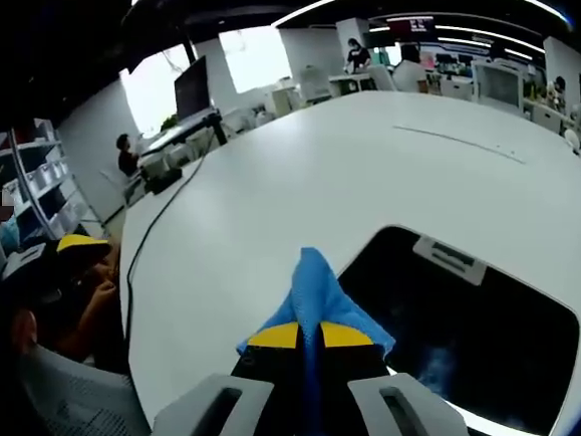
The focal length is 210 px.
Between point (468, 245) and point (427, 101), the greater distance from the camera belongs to point (427, 101).
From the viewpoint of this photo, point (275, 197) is 27.3 cm away.
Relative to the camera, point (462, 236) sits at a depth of 14.4 cm.
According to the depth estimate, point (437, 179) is 21.5 cm from the camera.
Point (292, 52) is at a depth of 439.5 cm.
